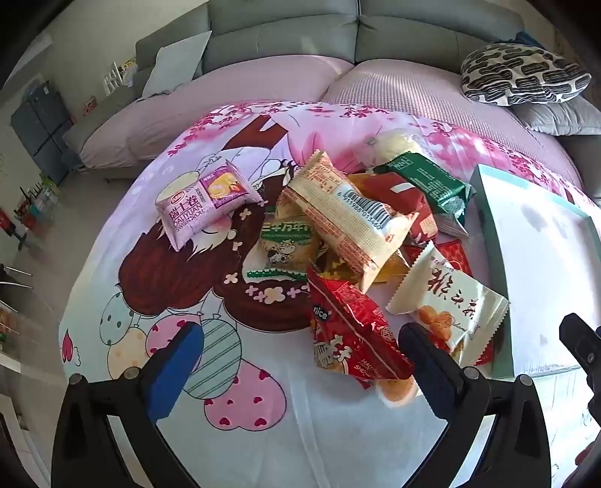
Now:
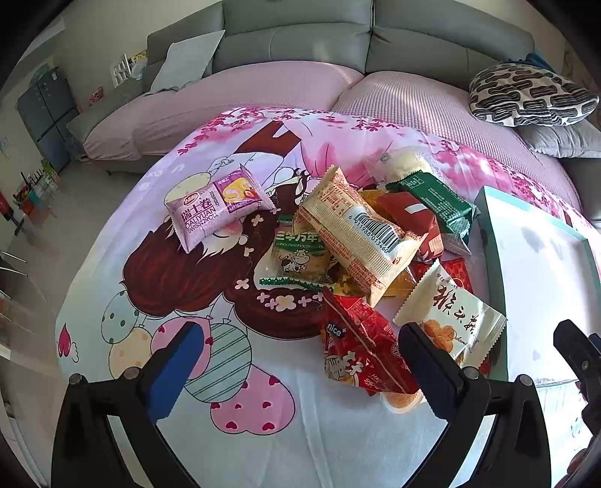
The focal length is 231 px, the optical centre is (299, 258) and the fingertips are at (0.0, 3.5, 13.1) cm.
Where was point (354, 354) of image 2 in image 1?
[341, 338]
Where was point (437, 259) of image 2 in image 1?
[431, 242]
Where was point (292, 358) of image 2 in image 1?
[281, 351]
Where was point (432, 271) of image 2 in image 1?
[426, 254]
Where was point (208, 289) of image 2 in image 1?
[198, 286]
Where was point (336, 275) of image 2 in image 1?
[325, 264]
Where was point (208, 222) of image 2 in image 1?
[196, 219]
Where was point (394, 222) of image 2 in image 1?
[383, 201]
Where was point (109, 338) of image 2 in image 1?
[107, 339]
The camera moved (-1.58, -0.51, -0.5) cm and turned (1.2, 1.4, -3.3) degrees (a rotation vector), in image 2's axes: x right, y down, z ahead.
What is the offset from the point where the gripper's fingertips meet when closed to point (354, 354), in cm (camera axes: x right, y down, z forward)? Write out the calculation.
Match in image 1: (341, 338)
Lens distortion: too large to triangulate
Depth ≈ 12.0 cm
Right of the camera ≈ 3.1 cm
Down from the camera ≈ 5.4 cm
From the fingertips = (right, down, depth) − fingertips = (3.1, 5.4, 12.0) − (0.0, 3.5, 13.1) = (3.1, 1.9, -1.1) cm
Would closing now pinch that exact spot? maybe
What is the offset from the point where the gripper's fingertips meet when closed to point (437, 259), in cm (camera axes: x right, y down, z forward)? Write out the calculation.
Match in image 1: (431, 242)
Lens distortion: too large to triangulate
Depth ≈ 17.4 cm
Right of the camera ≈ 11.9 cm
Down from the camera ≈ 0.1 cm
From the fingertips = (right, down, depth) − fingertips = (11.9, 0.1, 17.4) − (0.0, 3.5, 13.1) = (11.9, -3.4, 4.3) cm
Would closing now pinch that exact spot? no
